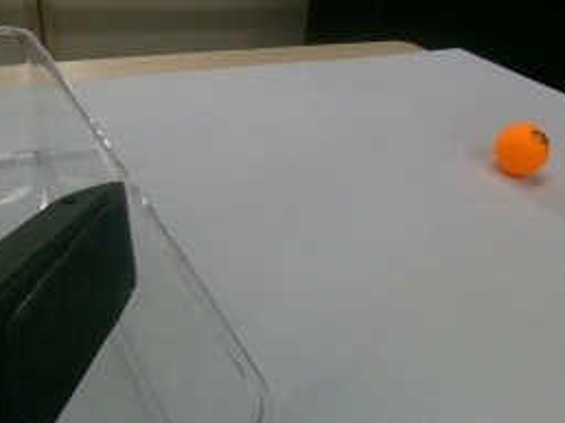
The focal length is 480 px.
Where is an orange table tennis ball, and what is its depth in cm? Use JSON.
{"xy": [522, 145], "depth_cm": 35.2}
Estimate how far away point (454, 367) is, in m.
0.21
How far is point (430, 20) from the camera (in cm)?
129.2
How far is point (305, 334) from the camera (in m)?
0.21
